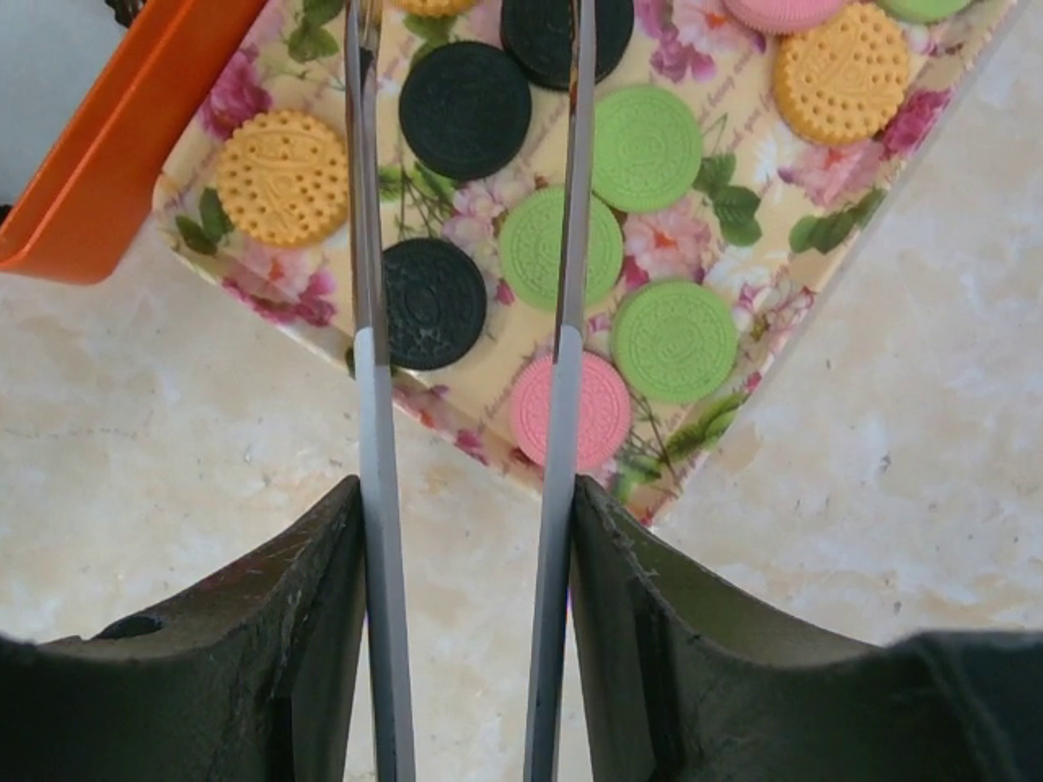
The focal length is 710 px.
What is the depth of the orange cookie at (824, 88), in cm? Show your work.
Actual size ≈ 4.9 cm
Opposite edges: (779, 111), (906, 47)
Apparent size = √((906 − 779)² + (111 − 47)²) = 142 px
Depth = focal length × actual size / apparent size = 710 × 4.9 / 142 = 24.5 cm
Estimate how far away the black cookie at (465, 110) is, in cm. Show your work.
Actual size ≈ 4.7 cm
Opposite edges: (465, 41), (465, 180)
Apparent size = 180 − 41 = 139 px
Depth = focal length × actual size / apparent size = 710 × 4.7 / 139 = 24.0 cm
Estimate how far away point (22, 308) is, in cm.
25.9
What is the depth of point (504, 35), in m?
0.241
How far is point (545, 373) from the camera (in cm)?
25.2
